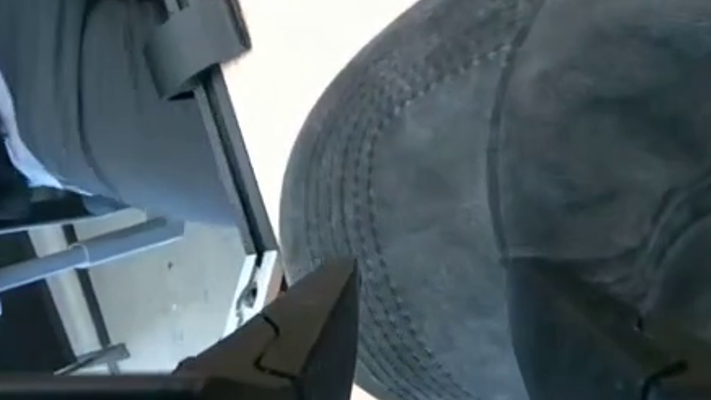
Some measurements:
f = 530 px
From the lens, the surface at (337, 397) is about 3.2 in away.
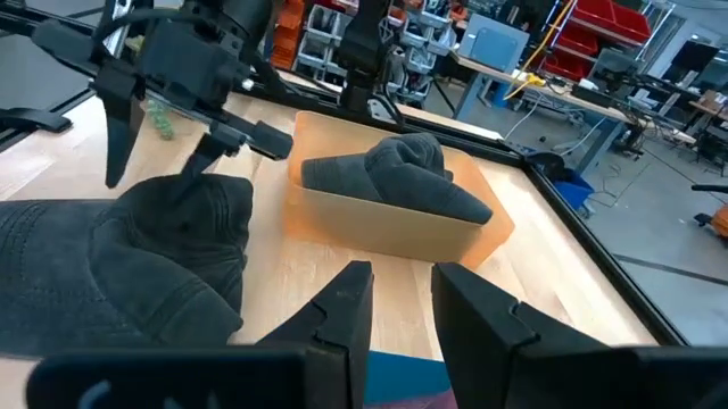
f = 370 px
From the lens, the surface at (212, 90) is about 9.6 in away.
